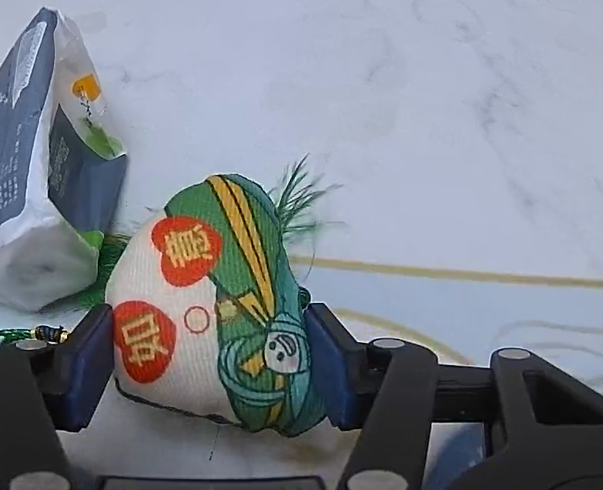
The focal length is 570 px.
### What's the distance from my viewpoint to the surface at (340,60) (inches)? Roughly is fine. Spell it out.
Eleven inches.

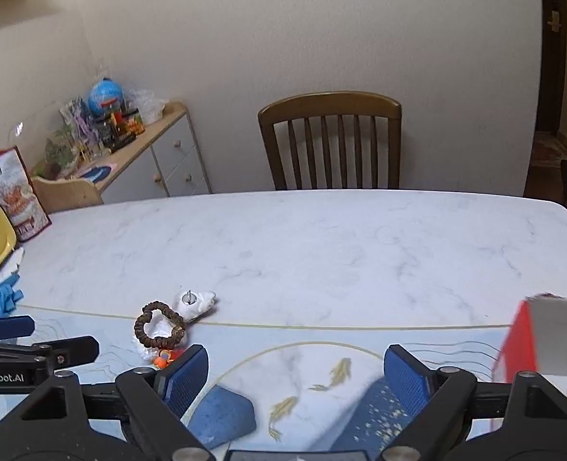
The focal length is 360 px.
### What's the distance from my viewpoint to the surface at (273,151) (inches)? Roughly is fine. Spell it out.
Forty-six inches.

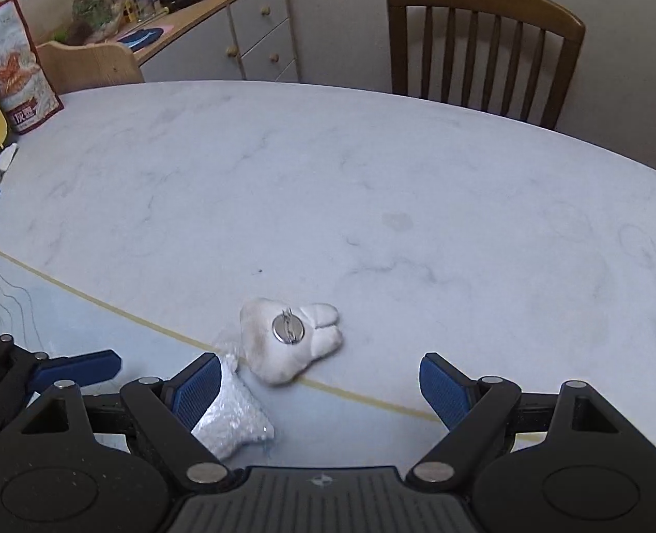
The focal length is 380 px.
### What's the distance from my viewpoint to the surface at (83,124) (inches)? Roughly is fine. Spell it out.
Seventeen inches.

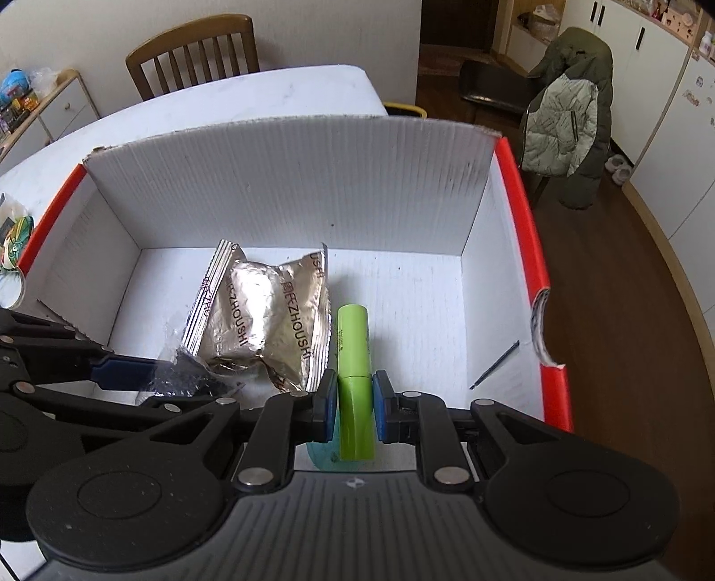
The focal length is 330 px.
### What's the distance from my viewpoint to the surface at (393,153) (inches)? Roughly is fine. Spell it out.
Seven inches.

